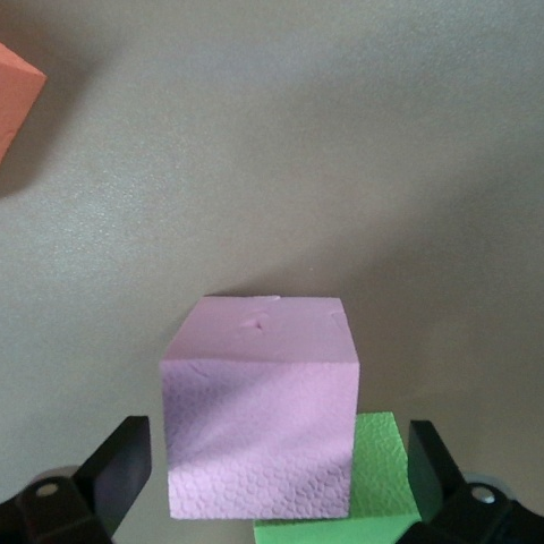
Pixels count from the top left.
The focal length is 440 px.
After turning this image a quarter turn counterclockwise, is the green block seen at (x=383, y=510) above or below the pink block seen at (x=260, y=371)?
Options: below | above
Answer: above
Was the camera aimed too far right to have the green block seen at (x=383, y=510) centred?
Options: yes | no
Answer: no
